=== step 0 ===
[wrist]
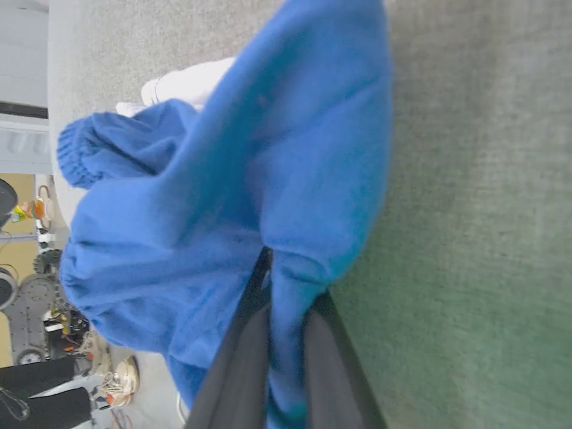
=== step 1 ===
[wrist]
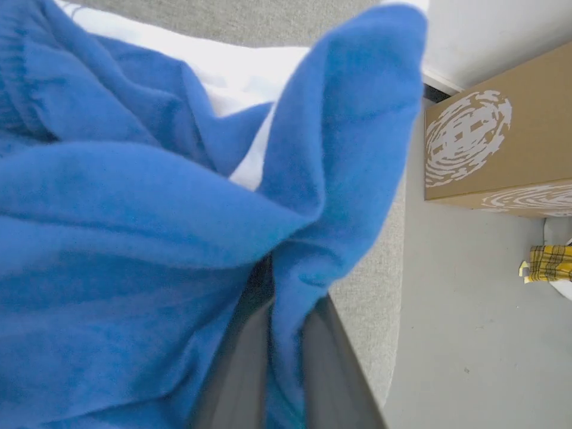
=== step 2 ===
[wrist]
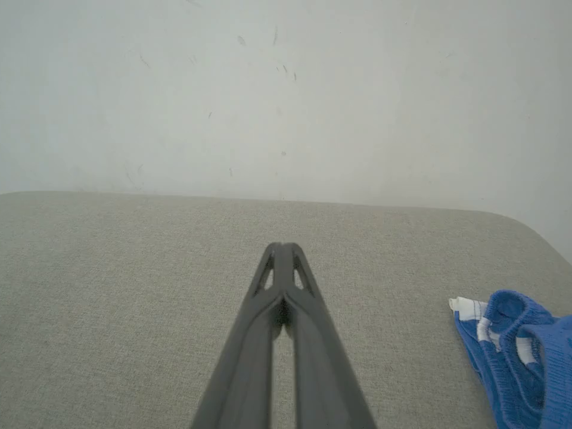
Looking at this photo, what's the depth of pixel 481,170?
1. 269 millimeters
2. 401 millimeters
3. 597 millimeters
3. 597 millimeters
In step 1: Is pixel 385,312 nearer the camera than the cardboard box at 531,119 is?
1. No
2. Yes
2. Yes
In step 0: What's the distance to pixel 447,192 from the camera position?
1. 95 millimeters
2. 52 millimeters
1. 95 millimeters
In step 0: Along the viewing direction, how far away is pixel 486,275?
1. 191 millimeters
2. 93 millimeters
2. 93 millimeters
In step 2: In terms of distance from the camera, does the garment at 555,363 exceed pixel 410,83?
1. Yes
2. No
2. No
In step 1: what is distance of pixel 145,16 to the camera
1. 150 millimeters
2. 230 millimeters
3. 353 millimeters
1. 150 millimeters
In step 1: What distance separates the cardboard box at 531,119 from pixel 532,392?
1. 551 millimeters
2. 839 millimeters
2. 839 millimeters
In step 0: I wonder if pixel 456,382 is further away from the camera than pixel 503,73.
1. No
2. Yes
2. Yes
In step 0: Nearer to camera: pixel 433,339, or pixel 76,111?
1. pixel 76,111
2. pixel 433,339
2. pixel 433,339
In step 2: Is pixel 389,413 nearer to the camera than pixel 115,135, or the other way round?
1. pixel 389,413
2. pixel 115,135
1. pixel 389,413
